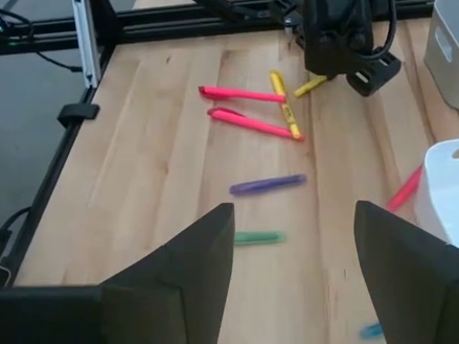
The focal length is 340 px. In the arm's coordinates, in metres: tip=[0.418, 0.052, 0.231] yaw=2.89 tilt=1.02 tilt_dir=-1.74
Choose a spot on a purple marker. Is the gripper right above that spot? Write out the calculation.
Purple marker: pixel (259, 186)
Going straight down, the gripper lands at: (310, 343)
Offset right in the picture ≈ -0.047 m
Offset up in the picture ≈ 0.161 m
Picture right, in the arm's axes = (cos(yaw), sin(yaw)) = (cos(2.89), sin(2.89)) = (-0.969, 0.249)
Picture up, in the arm's axes = (-sin(yaw), cos(yaw)) = (-0.249, -0.969)
Move = offset right × picture right + offset up × picture up = -0.047 × (-0.969, 0.249) + 0.161 × (-0.249, -0.969) = (0.005, -0.168) m
New position = tip + move = (0.418, 0.052) + (0.005, -0.168) = (0.423, -0.116) m
Distance to move = √(0.005² + (-0.168)²) = 0.168 m
Lined up (within 0.02 m)? 0.168 ≥ 0.02, so no
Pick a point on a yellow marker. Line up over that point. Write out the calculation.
Yellow marker: pixel (275, 77)
Going straight down, the gripper lands at: (310, 343)
Offset right in the picture ≈ -0.024 m
Offset up in the picture ≈ 0.338 m
Picture right, in the arm's axes = (cos(yaw), sin(yaw)) = (cos(2.89), sin(2.89)) = (-0.969, 0.249)
Picture up, in the arm's axes = (-sin(yaw), cos(yaw)) = (-0.249, -0.969)
Move = offset right × picture right + offset up × picture up = -0.024 × (-0.969, 0.249) + 0.338 × (-0.249, -0.969) = (-0.061, -0.333) m
New position = tip + move = (0.418, 0.052) + (-0.061, -0.333) = (0.357, -0.281) m
Distance to move = √((-0.061)² + (-0.333)²) = 0.339 m
Already lined up (within 0.02 m)? 0.339 ≥ 0.02, so no
